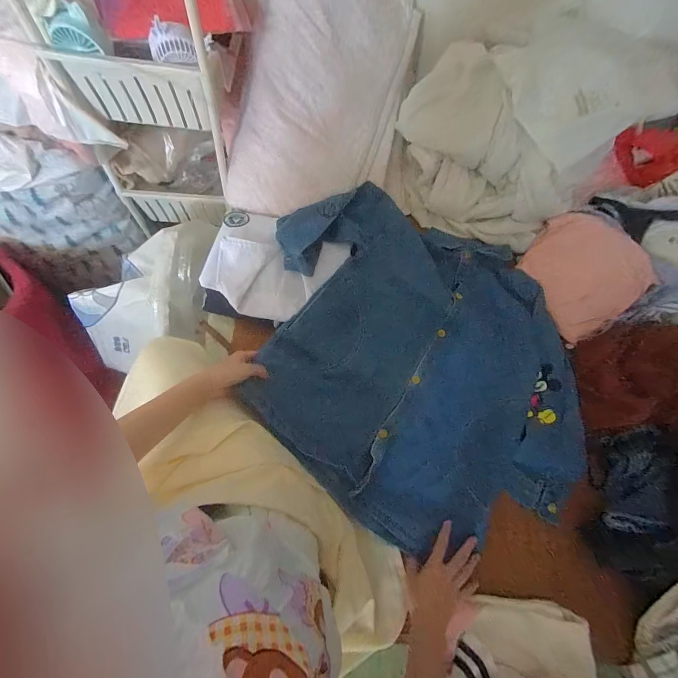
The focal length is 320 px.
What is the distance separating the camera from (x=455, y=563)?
510 millimetres

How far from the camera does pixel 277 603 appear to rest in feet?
0.793

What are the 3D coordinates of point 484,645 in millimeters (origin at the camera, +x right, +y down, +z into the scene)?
(215, 452, 476)

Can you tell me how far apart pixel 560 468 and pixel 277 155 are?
0.830 meters

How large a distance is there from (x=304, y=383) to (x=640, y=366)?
2.059ft

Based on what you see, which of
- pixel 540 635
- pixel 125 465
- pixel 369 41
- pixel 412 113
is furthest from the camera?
pixel 412 113

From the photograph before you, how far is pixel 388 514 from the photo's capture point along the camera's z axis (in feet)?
1.825

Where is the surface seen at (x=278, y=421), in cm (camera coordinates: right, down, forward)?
(-10.3, 14.3, 55.6)

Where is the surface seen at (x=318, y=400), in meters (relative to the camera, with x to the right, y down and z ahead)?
(-0.038, 0.112, 0.592)

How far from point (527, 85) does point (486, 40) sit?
18.5 centimetres

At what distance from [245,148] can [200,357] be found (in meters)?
0.447

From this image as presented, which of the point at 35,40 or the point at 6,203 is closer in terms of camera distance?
the point at 35,40

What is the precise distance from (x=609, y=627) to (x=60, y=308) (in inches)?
48.69

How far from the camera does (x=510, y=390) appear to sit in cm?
64.2

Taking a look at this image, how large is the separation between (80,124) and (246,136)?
295 mm

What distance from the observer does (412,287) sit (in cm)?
72.3

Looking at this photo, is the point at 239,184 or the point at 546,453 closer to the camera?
the point at 546,453

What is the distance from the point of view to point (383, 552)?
21.18 inches

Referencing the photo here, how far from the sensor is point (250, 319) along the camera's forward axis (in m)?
0.685

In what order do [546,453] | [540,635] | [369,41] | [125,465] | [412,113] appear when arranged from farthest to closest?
[412,113] → [369,41] → [546,453] → [540,635] → [125,465]

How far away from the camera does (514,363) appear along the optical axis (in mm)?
668

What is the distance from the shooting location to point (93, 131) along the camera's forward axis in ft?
1.998

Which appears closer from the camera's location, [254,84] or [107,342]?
[254,84]
